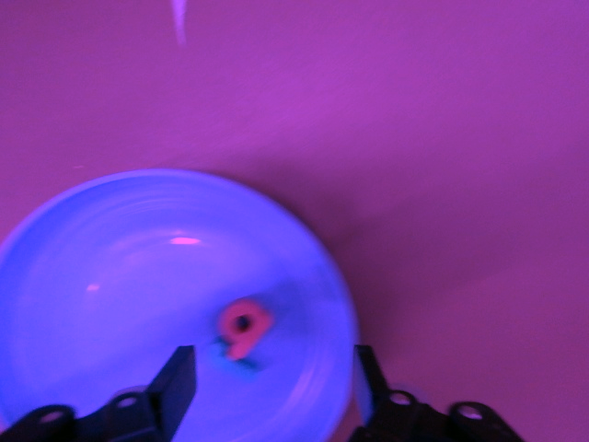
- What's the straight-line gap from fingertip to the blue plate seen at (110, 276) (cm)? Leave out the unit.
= 10.9
